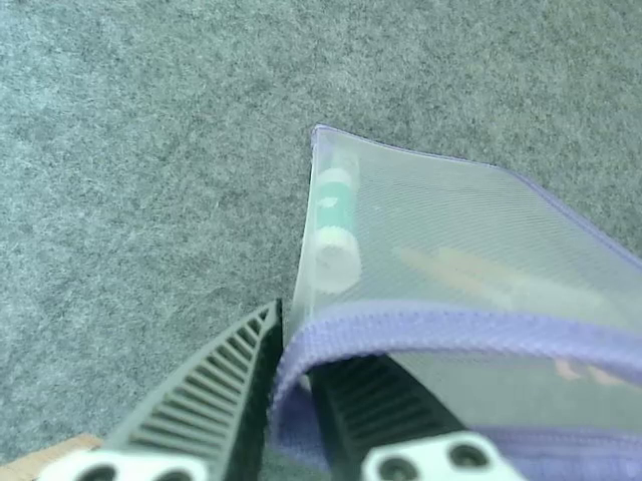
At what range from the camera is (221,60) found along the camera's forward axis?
26.5cm

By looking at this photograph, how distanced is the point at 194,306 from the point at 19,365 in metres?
0.089

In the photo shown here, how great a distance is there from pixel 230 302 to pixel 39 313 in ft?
0.316

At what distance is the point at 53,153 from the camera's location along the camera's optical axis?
23.7 cm

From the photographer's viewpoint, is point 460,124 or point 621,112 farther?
point 621,112

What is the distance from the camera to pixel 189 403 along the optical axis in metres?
0.090

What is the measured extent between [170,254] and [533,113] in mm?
270

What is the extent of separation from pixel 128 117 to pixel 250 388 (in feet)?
0.665

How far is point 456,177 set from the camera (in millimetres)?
293

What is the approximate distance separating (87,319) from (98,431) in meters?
0.059

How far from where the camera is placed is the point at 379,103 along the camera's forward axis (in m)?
0.294

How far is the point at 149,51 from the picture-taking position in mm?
253

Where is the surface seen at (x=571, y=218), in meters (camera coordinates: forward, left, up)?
(0.333, -0.184, 0.016)

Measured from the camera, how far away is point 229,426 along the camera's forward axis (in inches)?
3.36

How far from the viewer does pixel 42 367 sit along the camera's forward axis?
0.764ft

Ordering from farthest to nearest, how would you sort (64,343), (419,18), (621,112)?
(621,112), (419,18), (64,343)

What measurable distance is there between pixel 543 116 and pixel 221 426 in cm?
33.3

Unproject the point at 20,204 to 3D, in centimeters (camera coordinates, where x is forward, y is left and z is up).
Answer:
(23.2, 15.3, 1.8)

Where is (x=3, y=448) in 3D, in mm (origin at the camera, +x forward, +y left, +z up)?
(225, 158, -104)

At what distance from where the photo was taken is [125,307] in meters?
0.246

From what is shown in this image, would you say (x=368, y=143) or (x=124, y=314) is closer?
(x=124, y=314)

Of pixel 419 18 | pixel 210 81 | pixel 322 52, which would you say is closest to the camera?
pixel 210 81

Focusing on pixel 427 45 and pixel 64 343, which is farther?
pixel 427 45
